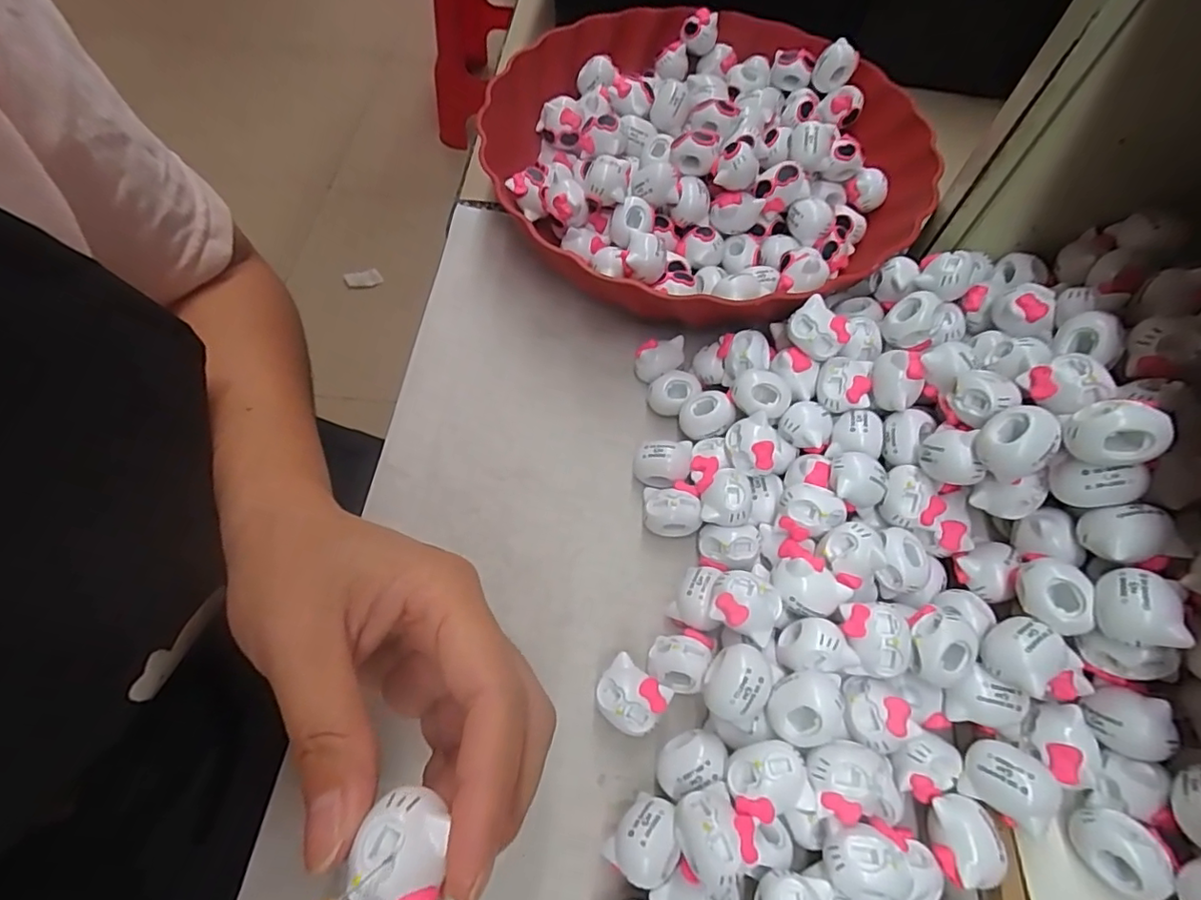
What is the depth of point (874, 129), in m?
0.293
